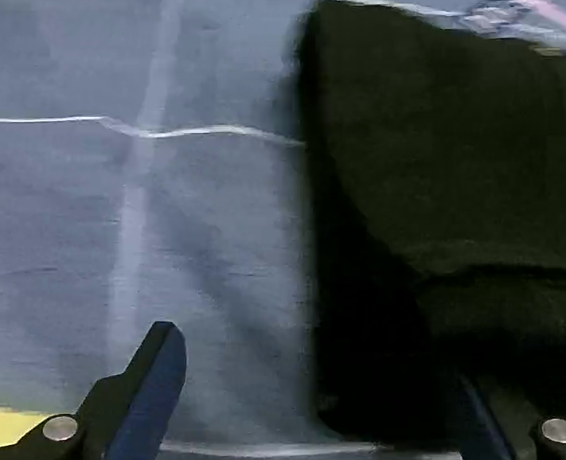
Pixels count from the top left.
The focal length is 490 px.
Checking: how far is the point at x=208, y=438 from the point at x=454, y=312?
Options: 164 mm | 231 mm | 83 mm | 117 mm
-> 83 mm
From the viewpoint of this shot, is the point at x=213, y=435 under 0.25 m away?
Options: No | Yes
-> Yes
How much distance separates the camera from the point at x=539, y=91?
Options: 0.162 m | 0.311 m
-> 0.162 m
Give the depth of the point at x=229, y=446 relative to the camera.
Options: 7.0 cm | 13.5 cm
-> 13.5 cm
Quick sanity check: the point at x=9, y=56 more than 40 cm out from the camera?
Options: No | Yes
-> No
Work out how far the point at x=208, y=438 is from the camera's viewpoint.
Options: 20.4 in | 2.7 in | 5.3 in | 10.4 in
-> 5.3 in
